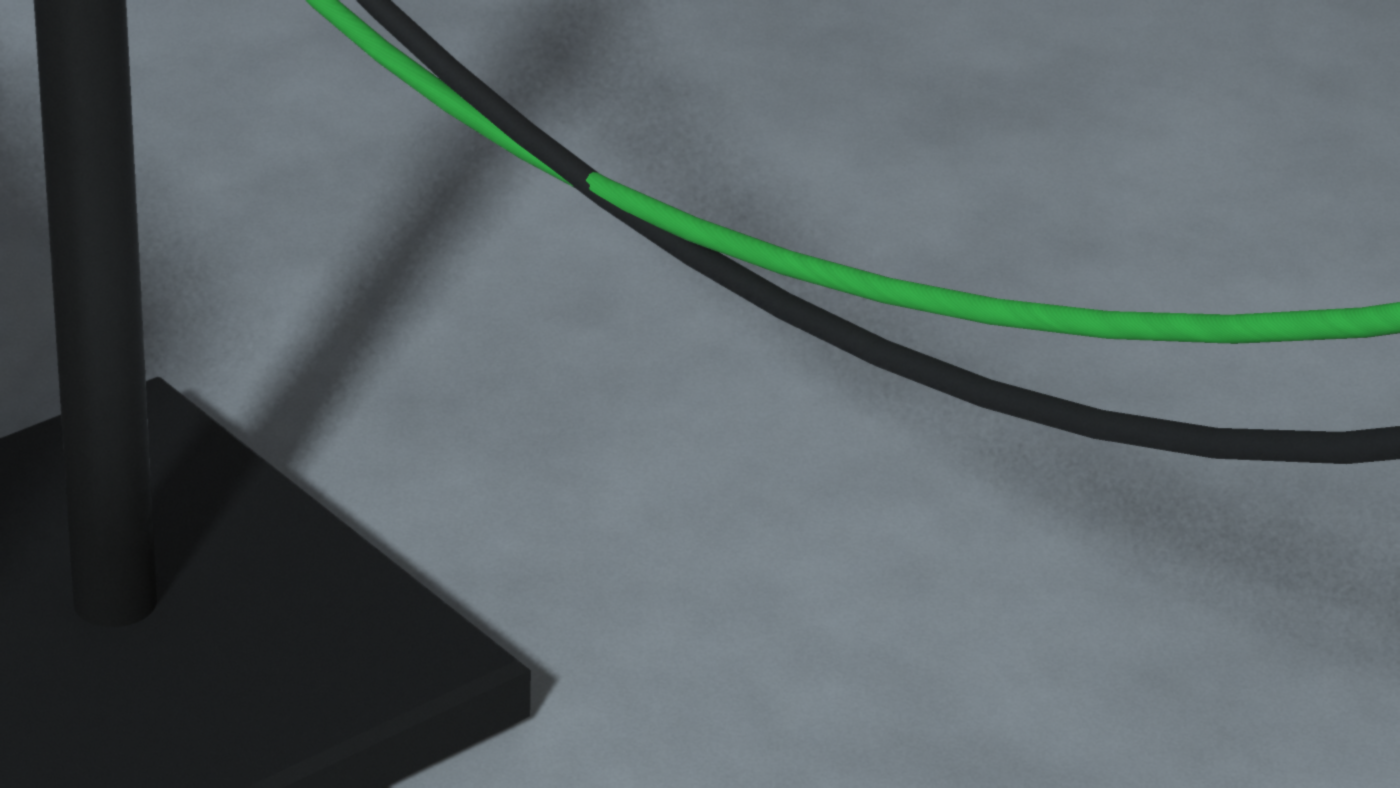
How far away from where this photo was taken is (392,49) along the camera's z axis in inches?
22.67

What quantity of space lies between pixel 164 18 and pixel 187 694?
29.3 cm

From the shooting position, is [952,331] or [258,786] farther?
[952,331]

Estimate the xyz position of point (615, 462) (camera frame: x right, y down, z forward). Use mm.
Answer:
(-18, 14, 792)

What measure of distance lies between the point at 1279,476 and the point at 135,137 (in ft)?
0.935

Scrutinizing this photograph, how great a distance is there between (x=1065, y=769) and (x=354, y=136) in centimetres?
27.5

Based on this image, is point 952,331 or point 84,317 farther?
point 952,331

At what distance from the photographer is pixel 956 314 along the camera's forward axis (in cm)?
48.8

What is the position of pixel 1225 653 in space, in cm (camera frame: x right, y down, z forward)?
(10.3, 5.1, 74.5)

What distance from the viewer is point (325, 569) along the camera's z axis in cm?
73.1

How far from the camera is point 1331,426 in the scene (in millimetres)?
813

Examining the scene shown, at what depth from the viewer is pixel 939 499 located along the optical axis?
785 mm

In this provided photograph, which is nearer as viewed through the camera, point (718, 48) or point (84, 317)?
point (84, 317)

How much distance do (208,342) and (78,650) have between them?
13.1 centimetres

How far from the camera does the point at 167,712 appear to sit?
0.693 meters

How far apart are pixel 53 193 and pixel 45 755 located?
0.334 feet

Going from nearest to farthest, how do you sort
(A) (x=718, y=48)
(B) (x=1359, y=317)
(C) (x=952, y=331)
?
(B) (x=1359, y=317) < (C) (x=952, y=331) < (A) (x=718, y=48)

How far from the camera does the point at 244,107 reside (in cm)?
91.0

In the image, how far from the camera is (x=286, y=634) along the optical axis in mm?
714

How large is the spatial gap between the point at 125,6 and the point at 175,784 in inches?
5.46

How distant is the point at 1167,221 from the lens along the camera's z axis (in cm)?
88.2

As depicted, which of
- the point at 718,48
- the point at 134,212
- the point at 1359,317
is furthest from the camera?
the point at 718,48

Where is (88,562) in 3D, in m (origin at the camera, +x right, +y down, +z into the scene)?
(-0.114, 0.031, 0.706)
